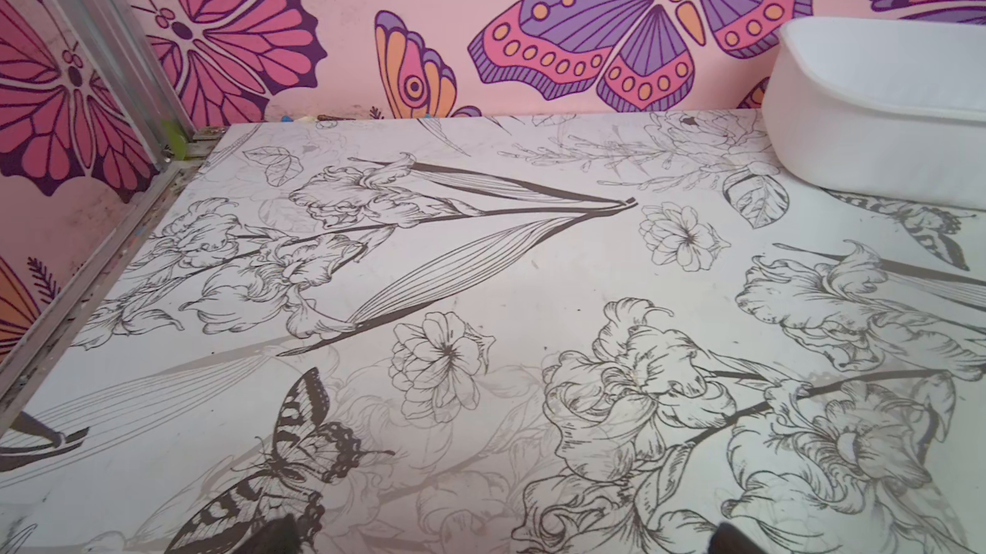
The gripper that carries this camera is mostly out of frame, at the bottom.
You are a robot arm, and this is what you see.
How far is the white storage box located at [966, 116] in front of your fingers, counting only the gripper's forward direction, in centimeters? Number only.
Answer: 20.3
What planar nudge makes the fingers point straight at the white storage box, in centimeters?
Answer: 27.1 right and 7.2 up
